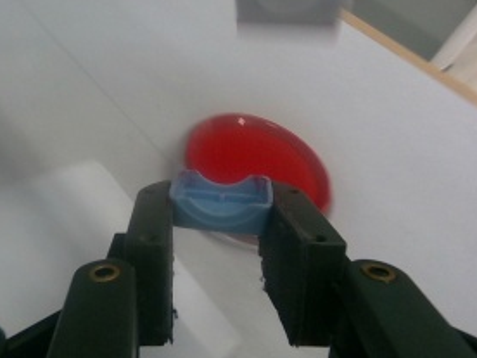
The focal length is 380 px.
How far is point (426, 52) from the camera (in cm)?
144.3
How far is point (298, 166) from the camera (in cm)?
19.2
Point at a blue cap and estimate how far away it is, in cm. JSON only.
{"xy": [220, 199], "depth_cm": 8.1}
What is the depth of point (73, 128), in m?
0.189
